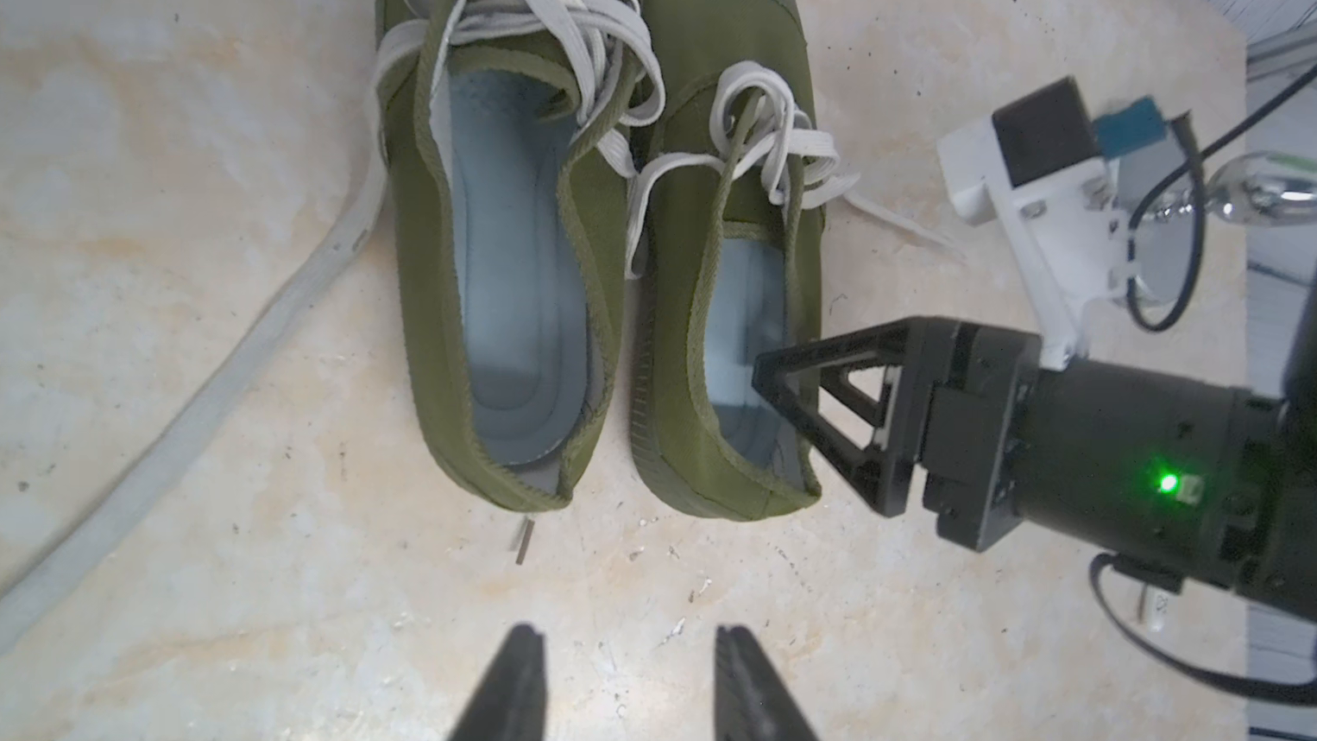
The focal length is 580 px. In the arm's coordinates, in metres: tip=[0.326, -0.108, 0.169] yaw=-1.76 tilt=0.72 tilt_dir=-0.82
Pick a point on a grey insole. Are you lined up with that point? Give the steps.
Grey insole: pixel (746, 299)
Spot straight below the gripper: (435, 484)
Error right in the picture ≈ 0.123 m
Error up in the picture ≈ 0.071 m
Picture right, in the arm's axes = (cos(yaw), sin(yaw)) = (cos(-1.76), sin(-1.76)) = (-0.188, -0.982)
Picture up, in the arm's axes = (-sin(yaw), cos(yaw)) = (0.982, -0.188)
Move = error right × picture right + error up × picture up = 0.123 × (-0.188, -0.982) + 0.071 × (0.982, -0.188) = (0.047, -0.134) m
Target = tip + move = (0.326, -0.108) + (0.047, -0.134) = (0.373, -0.242) m
Length of the move = √(0.047² + (-0.134)²) = 0.142 m
Lined up (within 0.02 m)? 0.142 ≥ 0.02, so no
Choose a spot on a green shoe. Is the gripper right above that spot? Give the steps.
Green shoe: pixel (511, 29)
Spot straight below the gripper: (435, 484)
Error right in the picture ≈ 0.004 m
Error up in the picture ≈ 0.139 m
Picture right, in the arm's axes = (cos(yaw), sin(yaw)) = (cos(-1.76), sin(-1.76)) = (-0.188, -0.982)
Picture up, in the arm's axes = (-sin(yaw), cos(yaw)) = (0.982, -0.188)
Move = error right × picture right + error up × picture up = 0.004 × (-0.188, -0.982) + 0.139 × (0.982, -0.188) = (0.136, -0.030) m
Target = tip + move = (0.326, -0.108) + (0.136, -0.030) = (0.462, -0.138) m
Length of the move = √(0.136² + (-0.030)²) = 0.139 m
Lined up (within 0.02 m)? 0.139 ≥ 0.02, so no
